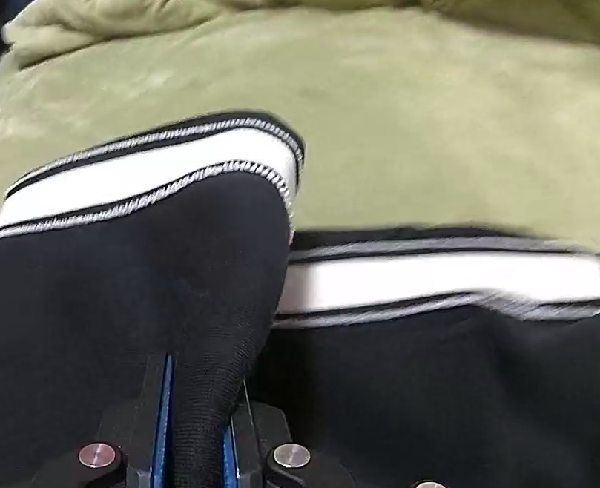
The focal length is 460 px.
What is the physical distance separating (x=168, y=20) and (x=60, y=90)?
0.695ft

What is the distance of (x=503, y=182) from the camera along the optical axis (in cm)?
32.8

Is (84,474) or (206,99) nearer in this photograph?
(84,474)

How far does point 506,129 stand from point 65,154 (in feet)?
1.46

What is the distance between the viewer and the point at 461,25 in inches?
21.41

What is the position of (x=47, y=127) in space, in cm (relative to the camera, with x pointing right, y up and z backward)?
(-31.3, 15.1, -50.1)

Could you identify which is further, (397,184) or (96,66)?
(96,66)

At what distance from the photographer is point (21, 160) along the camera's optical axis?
453 mm

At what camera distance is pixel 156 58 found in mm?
591

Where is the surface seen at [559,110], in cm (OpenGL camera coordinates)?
(26.3, 12.7, -38.6)

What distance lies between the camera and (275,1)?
0.63 meters

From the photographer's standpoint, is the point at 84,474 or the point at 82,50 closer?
the point at 84,474

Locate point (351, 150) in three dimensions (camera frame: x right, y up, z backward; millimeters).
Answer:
(45, 76, -373)

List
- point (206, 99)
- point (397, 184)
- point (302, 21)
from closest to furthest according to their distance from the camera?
point (397, 184)
point (206, 99)
point (302, 21)

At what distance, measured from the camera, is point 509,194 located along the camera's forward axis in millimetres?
319

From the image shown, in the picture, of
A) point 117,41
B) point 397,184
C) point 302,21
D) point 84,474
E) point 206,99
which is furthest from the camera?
point 117,41

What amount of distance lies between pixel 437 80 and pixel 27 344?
442mm

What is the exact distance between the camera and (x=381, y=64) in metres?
0.48

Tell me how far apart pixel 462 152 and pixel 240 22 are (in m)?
0.43

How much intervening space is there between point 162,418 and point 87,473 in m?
0.02

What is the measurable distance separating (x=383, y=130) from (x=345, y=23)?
0.27m

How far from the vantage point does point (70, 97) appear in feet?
1.82

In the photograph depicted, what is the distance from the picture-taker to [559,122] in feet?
1.23
